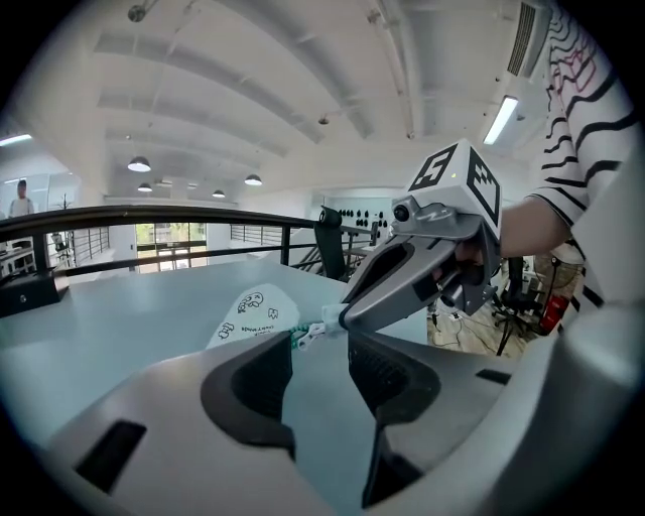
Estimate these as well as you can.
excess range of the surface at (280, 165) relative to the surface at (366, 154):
1.2 m.
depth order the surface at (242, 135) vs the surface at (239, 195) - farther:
The surface at (239, 195).
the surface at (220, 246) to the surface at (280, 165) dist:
4.4 m.
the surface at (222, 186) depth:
5.7 m.
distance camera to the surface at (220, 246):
6.2 m.
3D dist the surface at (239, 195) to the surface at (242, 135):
3.1 m.
